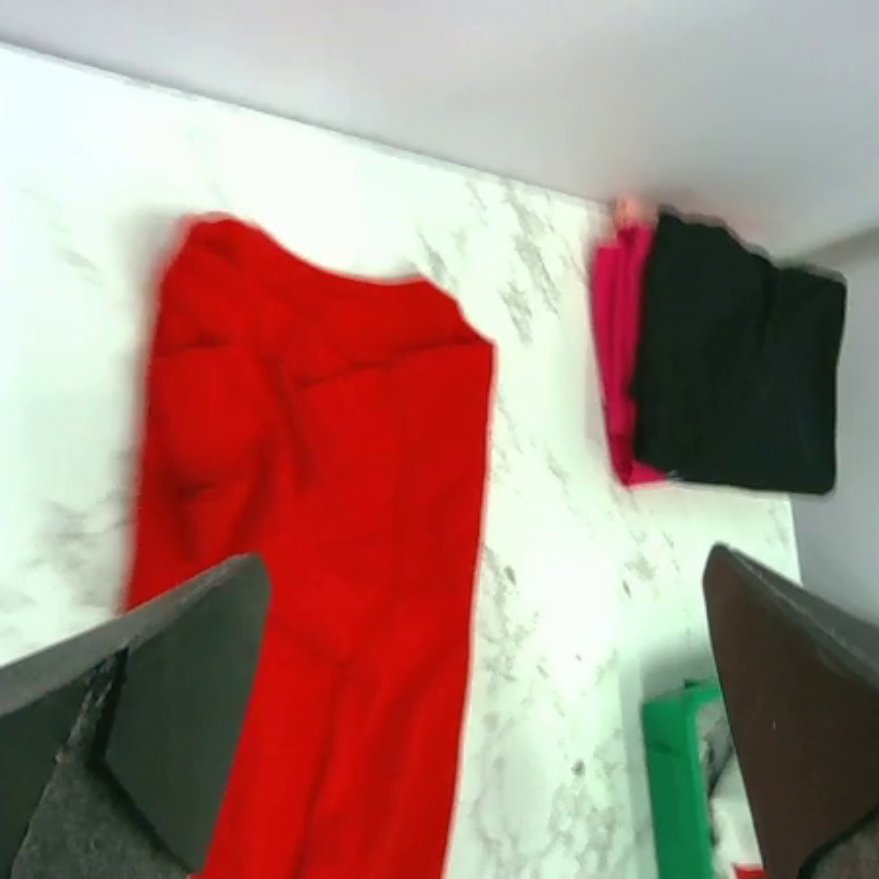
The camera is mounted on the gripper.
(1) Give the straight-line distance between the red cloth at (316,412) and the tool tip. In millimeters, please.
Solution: 348 mm
